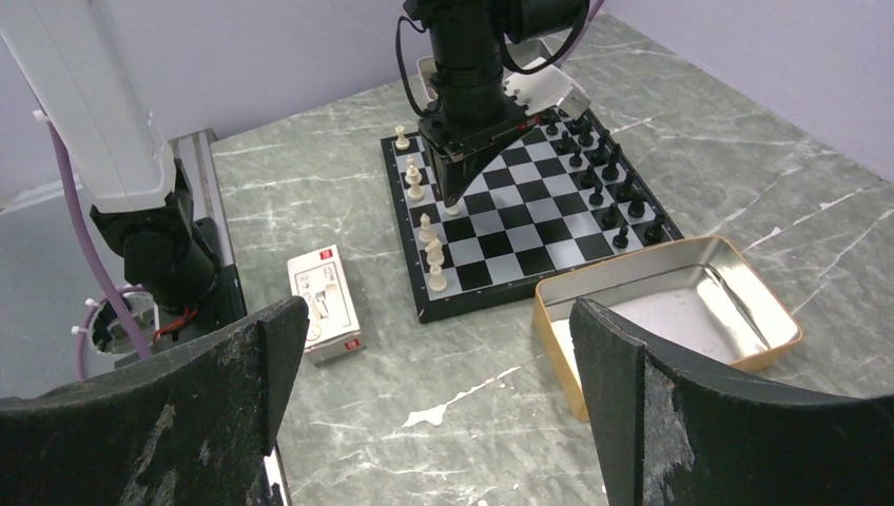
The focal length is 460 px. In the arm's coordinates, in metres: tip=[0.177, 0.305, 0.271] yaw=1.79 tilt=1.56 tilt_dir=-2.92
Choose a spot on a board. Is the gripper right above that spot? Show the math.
Board: at (526, 234)
Going straight down, the gripper lands at: (469, 492)
Gap right in the picture ~ 0.065 m
Gap up in the picture ~ 0.243 m
Picture right, in the arm's axes = (cos(yaw), sin(yaw)) = (cos(1.79), sin(1.79)) = (-0.217, 0.976)
Picture up, in the arm's axes = (-sin(yaw), cos(yaw)) = (-0.976, -0.217)
Move = gap right * picture right + gap up * picture up = 0.065 * (-0.217, 0.976) + 0.243 * (-0.976, -0.217) = (-0.251, 0.011) m
New position = tip + move = (0.177, 0.305) + (-0.251, 0.011) = (-0.074, 0.316) m
Distance to move = sqrt((-0.251)**2 + 0.011**2) = 0.251 m
Lined up (within 0.02 m)? 0.251 >= 0.02, so no
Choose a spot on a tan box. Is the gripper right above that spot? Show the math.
Tan box: at (684, 287)
Going straight down, the gripper lands at: (469, 492)
Gap right in the picture ~ 0.215 m
Gap up in the picture ~ 0.178 m
Picture right, in the arm's axes = (cos(yaw), sin(yaw)) = (cos(1.79), sin(1.79)) = (-0.217, 0.976)
Picture up, in the arm's axes = (-sin(yaw), cos(yaw)) = (-0.976, -0.217)
Move = gap right * picture right + gap up * picture up = 0.215 * (-0.217, 0.976) + 0.178 * (-0.976, -0.217) = (-0.220, 0.171) m
New position = tip + move = (0.177, 0.305) + (-0.220, 0.171) = (-0.043, 0.476) m
Distance to move = sqrt((-0.220)**2 + 0.171**2) = 0.279 m
Lined up (within 0.02 m)? 0.279 >= 0.02, so no
